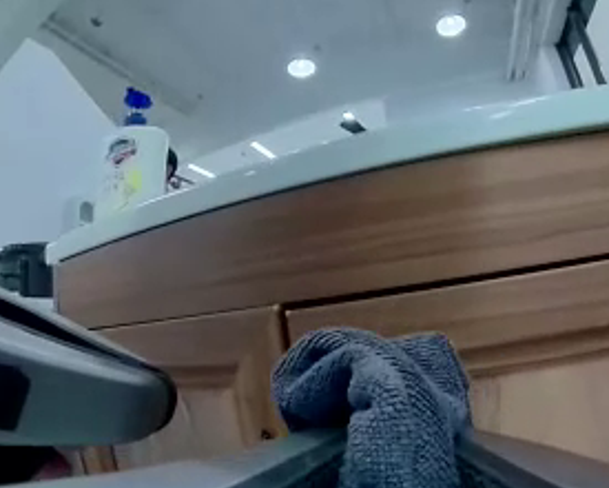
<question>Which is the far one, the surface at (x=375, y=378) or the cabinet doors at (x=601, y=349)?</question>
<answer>That's the cabinet doors at (x=601, y=349).</answer>
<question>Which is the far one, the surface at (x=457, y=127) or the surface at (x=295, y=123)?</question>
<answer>That's the surface at (x=295, y=123).</answer>
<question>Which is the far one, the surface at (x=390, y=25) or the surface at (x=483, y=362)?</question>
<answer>That's the surface at (x=390, y=25).</answer>
